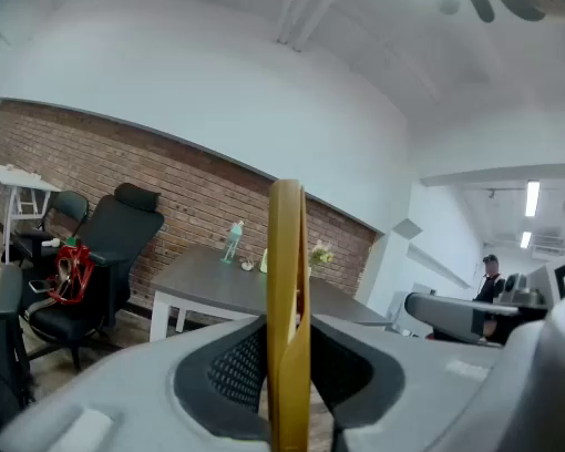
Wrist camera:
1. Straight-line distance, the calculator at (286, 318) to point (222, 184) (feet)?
4.3 ft
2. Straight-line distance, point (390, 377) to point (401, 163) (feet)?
7.7 ft
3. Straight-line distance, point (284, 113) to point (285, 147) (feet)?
1.0 ft
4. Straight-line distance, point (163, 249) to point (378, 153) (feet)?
7.2 ft
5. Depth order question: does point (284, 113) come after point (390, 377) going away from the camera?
yes
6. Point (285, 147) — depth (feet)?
4.1 ft
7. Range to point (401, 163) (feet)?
5.6 ft
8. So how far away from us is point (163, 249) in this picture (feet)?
3.6 ft
